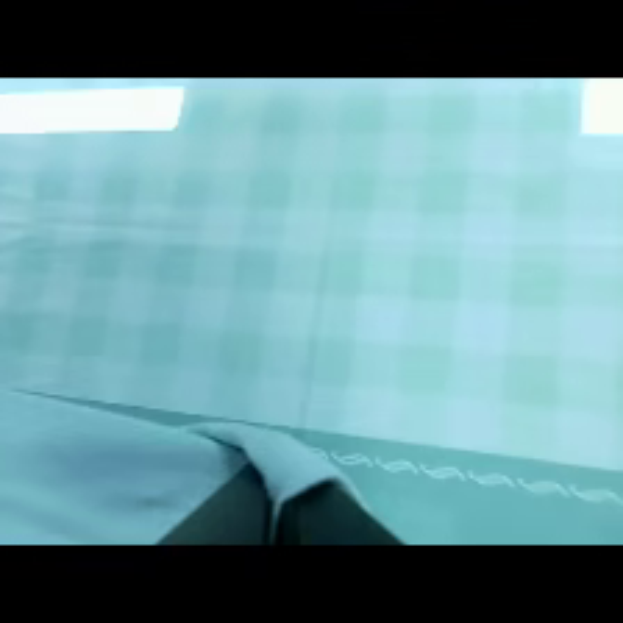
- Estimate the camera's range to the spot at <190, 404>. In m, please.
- The spot at <190, 404> sits about 0.560 m away.
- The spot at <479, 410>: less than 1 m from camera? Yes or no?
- Yes
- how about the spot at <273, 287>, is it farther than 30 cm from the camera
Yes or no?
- Yes
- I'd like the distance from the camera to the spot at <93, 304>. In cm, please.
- Its depth is about 59.7 cm.
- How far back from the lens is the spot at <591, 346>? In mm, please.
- Somewhere near 491 mm.
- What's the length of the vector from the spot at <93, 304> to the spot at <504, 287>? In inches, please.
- About 14.4 in.
